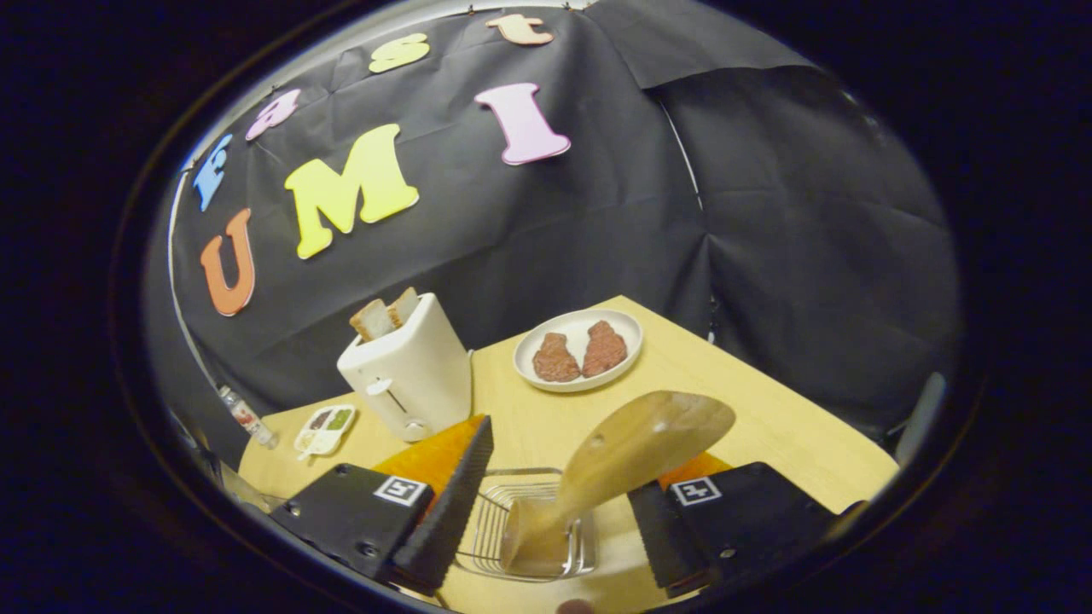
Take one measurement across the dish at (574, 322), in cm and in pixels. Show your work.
True size ≈ 20.0 cm
Opposite edges: (513, 364), (642, 338)
Apparent size = √((642 - 513)² + (364 - 338)²) = 132 px
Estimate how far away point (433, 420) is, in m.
0.294
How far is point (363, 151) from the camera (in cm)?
45.3
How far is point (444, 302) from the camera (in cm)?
60.5
